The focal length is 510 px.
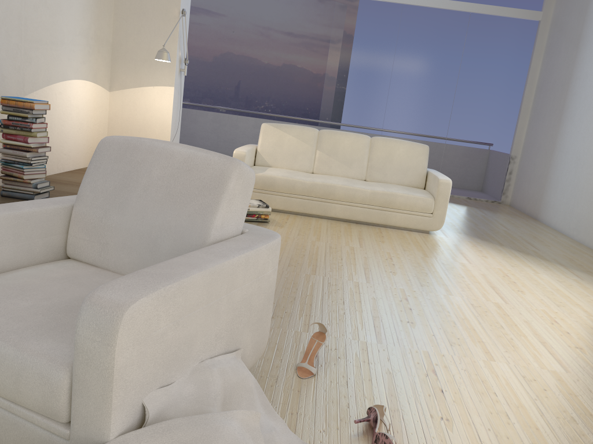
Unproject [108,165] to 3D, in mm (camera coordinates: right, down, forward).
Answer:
(-699, -211, 1904)

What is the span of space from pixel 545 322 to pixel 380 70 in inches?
220

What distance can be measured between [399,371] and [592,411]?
0.78 metres

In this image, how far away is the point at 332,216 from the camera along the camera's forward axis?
512cm

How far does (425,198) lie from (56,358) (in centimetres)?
423

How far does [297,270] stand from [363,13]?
5569 millimetres

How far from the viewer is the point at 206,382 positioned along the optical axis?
145 centimetres

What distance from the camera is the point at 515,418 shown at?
196 cm

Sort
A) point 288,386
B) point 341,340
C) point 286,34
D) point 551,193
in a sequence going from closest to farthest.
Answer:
point 288,386, point 341,340, point 551,193, point 286,34

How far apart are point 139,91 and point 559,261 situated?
456 cm

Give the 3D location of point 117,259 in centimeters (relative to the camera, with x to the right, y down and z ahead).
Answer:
(-63, 13, 181)

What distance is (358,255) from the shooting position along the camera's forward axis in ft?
13.0

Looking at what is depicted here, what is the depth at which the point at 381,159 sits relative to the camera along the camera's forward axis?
218 inches

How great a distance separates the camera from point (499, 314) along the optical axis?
3.07 meters

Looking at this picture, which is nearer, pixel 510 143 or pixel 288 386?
pixel 288 386

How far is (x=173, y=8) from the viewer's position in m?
5.36

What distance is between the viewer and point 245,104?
13.2 metres

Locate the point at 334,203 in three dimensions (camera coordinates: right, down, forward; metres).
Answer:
(0.38, -0.18, 5.09)

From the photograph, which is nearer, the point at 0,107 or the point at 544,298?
the point at 544,298

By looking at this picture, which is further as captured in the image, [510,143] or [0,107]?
[510,143]

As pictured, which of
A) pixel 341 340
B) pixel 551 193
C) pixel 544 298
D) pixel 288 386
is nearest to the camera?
pixel 288 386

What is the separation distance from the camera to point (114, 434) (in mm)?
1195

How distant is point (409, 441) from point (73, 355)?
3.71 feet
